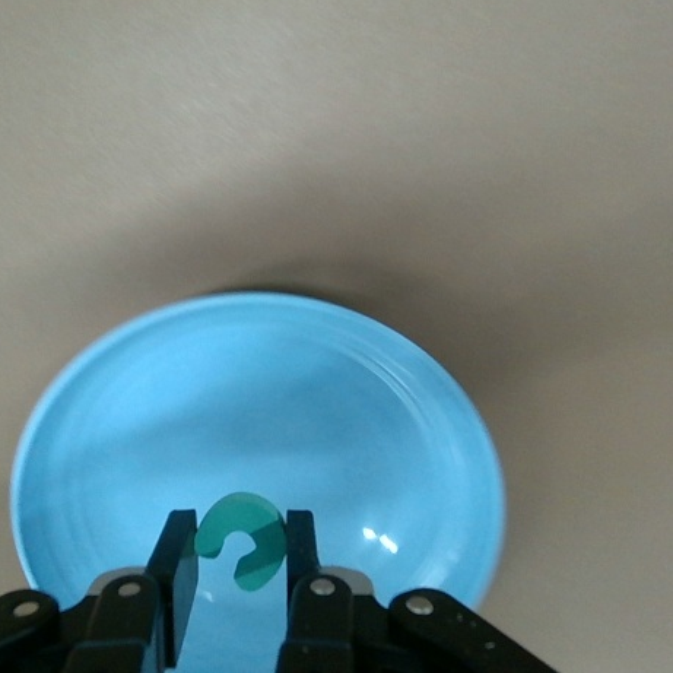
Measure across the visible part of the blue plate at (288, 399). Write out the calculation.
True size ≈ 18.3 cm
Edge pixels: (18, 450), (492, 449)
Size in the image = √((492 − 18)² + (450 − 449)²) = 474 px
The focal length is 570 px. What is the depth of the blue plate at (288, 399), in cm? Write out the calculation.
Distance from the camera = focal length × true size ÷ size in the image = 570 × 18.3 ÷ 474 = 22.0 cm
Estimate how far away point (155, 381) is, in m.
0.226
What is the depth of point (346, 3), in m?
0.196
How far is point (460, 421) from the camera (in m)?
0.219
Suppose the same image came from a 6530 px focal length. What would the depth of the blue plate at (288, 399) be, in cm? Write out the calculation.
Distance from the camera = focal length × true size ÷ size in the image = 6530 × 18.3 ÷ 474 = 252.1 cm
